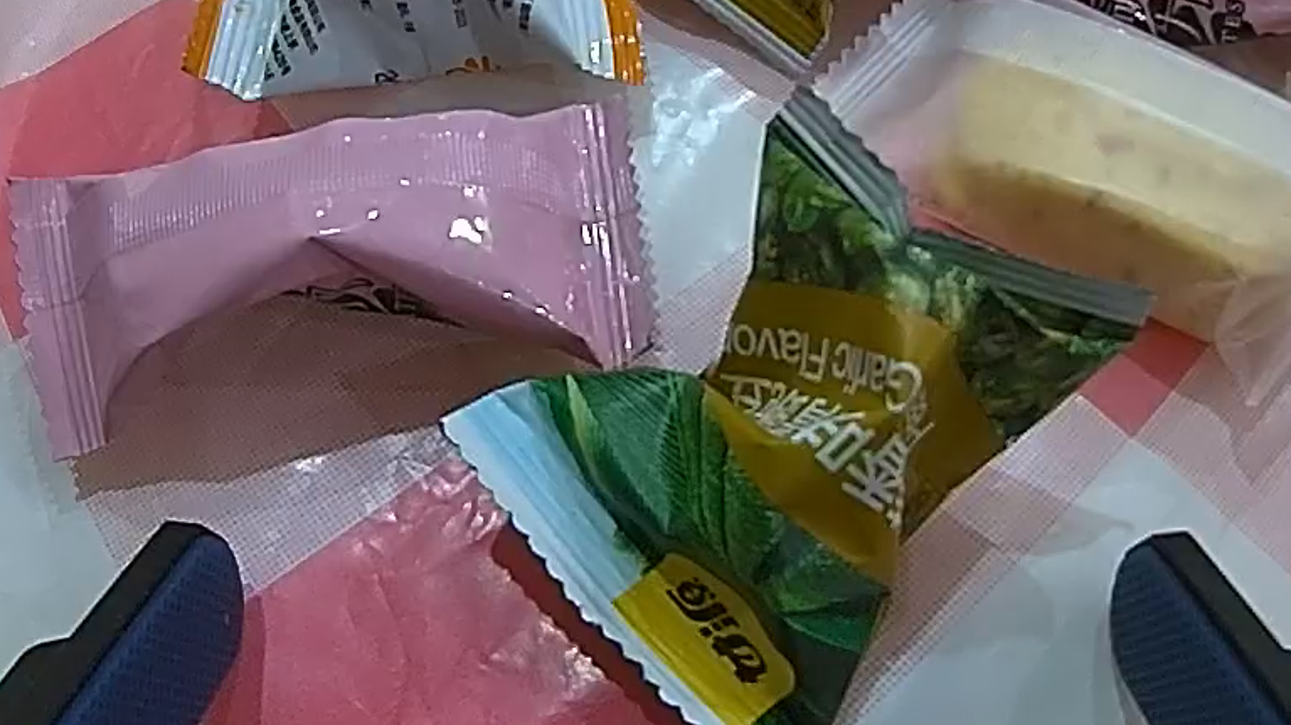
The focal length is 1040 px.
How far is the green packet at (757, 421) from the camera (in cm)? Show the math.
Real size ≈ 5.2 cm
Edge pixels: (599, 628), (910, 223)
Apparent size = √((910 - 599)² + (628 - 223)²) = 511 px
Distance from the camera = focal length · real size / apparent size = 1040 · 5.2 / 511 = 10.6 cm
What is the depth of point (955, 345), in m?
0.096
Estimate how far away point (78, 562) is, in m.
0.114
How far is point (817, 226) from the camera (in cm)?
10.6
